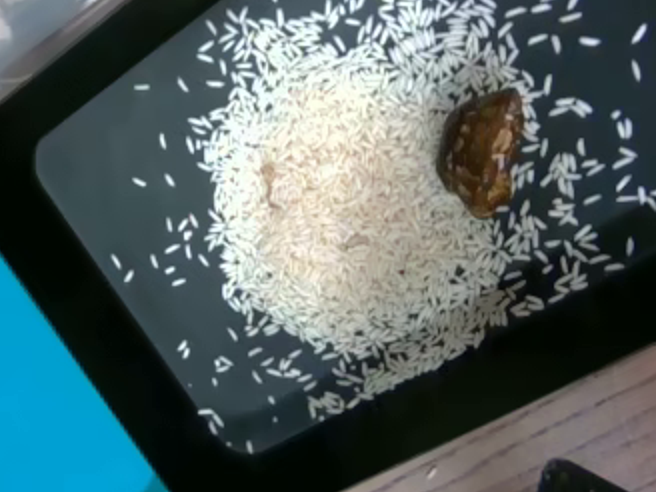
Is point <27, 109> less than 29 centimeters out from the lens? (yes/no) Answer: yes
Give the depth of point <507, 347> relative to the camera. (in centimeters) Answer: ~26.6 centimeters
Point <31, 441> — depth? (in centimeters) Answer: ~28.6 centimeters
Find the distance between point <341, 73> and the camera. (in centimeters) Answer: ~24.5 centimeters
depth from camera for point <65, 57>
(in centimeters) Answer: ~21.0 centimeters
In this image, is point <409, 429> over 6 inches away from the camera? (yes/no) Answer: yes
